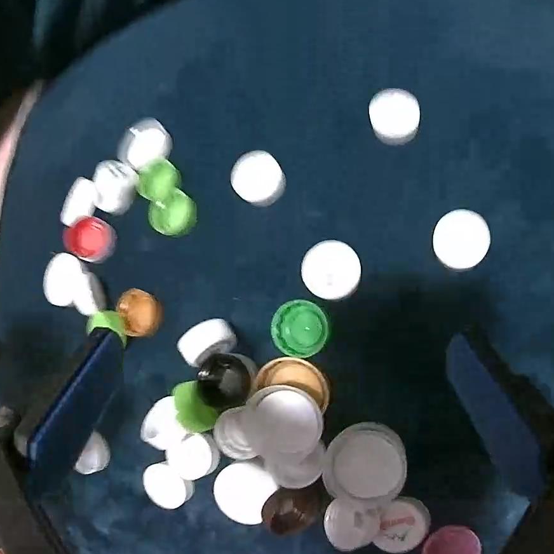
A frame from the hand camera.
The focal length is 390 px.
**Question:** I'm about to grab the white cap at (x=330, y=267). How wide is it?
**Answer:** 32 millimetres

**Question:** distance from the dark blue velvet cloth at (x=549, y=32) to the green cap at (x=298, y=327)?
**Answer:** 269 millimetres

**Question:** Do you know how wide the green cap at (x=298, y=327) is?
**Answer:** 30 millimetres

